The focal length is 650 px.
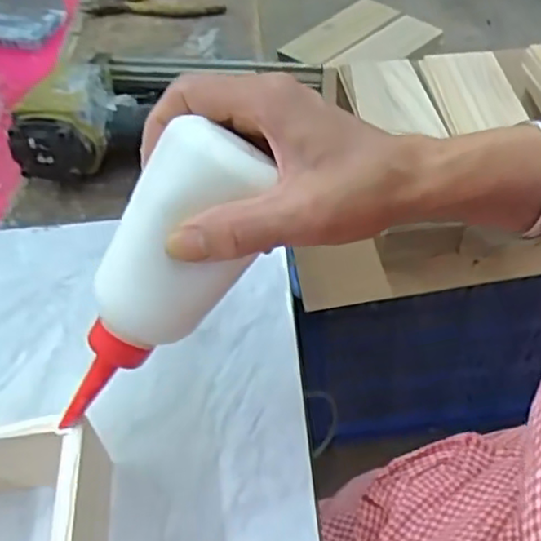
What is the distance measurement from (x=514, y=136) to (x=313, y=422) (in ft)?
2.65

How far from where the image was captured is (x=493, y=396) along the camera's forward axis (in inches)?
41.12

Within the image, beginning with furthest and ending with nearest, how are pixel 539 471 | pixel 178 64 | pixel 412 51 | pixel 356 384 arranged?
1. pixel 412 51
2. pixel 356 384
3. pixel 178 64
4. pixel 539 471

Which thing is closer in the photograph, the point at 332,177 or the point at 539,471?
the point at 539,471

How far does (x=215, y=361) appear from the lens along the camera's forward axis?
418mm

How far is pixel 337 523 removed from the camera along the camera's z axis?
1.302 ft

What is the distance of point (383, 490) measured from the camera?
39.6 centimetres

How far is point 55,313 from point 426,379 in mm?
653

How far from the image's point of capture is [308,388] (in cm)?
91.8

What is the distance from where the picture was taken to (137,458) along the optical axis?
38.4cm

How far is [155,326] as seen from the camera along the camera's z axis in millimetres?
303

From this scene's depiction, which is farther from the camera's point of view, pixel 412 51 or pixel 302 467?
pixel 412 51

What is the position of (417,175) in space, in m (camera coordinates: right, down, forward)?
(0.067, -0.043, 0.289)

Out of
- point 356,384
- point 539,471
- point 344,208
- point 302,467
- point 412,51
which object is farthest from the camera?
point 412,51

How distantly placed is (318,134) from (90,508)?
0.689 ft

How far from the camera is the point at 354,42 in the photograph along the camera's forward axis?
1.28 m

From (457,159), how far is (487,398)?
0.84 m

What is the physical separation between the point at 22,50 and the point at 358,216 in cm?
53.5

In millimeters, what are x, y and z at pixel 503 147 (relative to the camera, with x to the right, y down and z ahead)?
(112, -59, 301)

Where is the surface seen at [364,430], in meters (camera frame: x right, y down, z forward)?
(0.156, 0.259, 1.075)

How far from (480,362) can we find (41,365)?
0.70 m

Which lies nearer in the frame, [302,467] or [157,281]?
[157,281]

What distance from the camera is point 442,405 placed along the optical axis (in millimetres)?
1038
